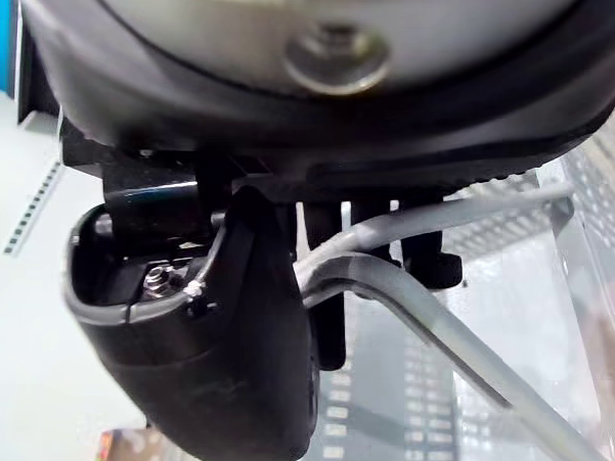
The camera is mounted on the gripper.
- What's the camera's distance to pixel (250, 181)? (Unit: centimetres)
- ~7.4 centimetres
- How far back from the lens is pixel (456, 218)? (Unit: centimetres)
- ~10.4 centimetres
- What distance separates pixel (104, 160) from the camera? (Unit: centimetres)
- ~5.9 centimetres
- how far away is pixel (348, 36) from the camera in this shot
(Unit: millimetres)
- ~43 millimetres
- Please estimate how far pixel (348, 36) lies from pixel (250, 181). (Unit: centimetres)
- ~3.9 centimetres
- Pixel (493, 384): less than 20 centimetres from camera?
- yes
